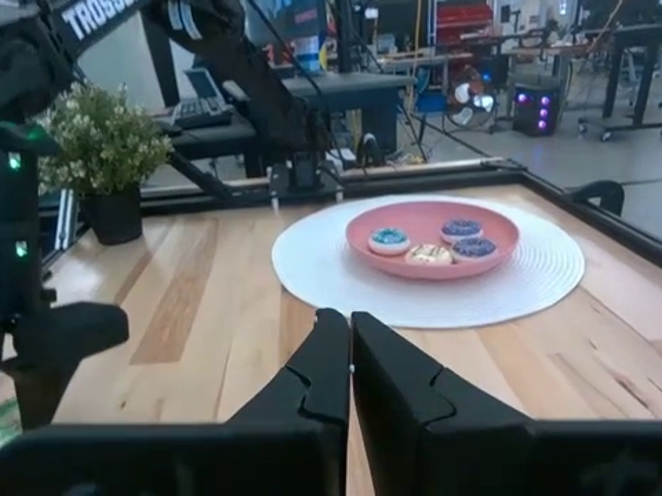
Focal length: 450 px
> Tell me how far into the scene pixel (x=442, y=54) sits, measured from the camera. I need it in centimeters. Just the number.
367.7
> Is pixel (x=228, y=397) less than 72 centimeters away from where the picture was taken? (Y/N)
Y
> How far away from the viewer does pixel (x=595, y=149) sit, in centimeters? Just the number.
350.2
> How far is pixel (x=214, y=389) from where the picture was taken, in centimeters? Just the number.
34.8
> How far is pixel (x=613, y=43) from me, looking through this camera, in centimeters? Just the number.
371.4
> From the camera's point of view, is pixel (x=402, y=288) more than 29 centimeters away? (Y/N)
Y
